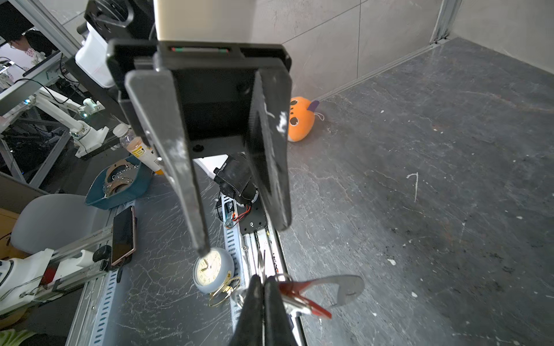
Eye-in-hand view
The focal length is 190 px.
What's the depth of pixel (370, 190) in this frame in cm? Reply in plain English.
Measured from the camera, pixel (370, 190) is 44.0 centimetres away.
What depth does the camera see pixel (383, 303) at in cm? Reply in plain English.
From the viewpoint of this photo, pixel (383, 303) is 33.0 centimetres away.
What's the camera's distance to pixel (266, 99) in cm? Reply in plain English.
The distance between the lens and pixel (266, 99) is 10.1 centimetres.
